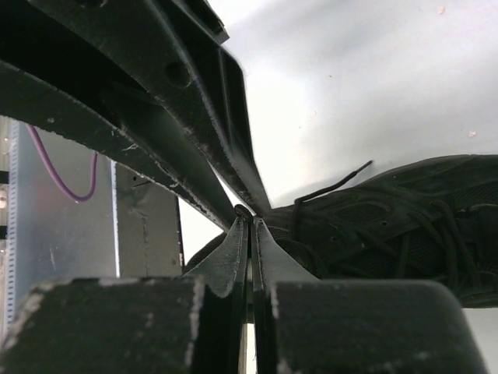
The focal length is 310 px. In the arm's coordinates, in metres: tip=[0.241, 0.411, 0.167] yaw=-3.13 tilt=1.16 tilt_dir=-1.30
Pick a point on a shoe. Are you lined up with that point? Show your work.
Shoe: at (421, 221)
Going straight down, the gripper lands at: (294, 229)
Gap right in the image ~ 0.071 m
Gap up in the image ~ 0.002 m
Image right, in the arm's axes = (cos(yaw), sin(yaw)) = (cos(-3.13), sin(-3.13)) = (-1.000, -0.012)
Image up, in the arm's axes = (-sin(yaw), cos(yaw)) = (0.012, -1.000)
Move = gap right * image right + gap up * image up = 0.071 * (-1.000, -0.012) + 0.002 * (0.012, -1.000) = (-0.071, -0.003) m
Target = tip + move = (0.241, 0.411) + (-0.071, -0.003) = (0.170, 0.408) m
Length of the move = sqrt((-0.071)**2 + (-0.003)**2) = 0.071 m
Lined up (within 0.02 m)? 0.071 >= 0.02, so no
